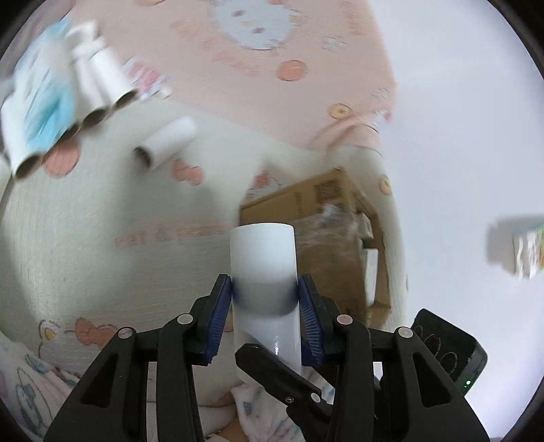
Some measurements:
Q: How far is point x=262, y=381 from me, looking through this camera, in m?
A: About 0.096 meters.
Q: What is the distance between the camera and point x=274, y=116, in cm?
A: About 46.5 centimeters.
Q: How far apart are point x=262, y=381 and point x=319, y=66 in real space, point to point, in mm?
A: About 547 millimeters.
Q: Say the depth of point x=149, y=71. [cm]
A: About 21.9 centimeters.
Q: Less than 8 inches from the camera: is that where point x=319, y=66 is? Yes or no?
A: No.
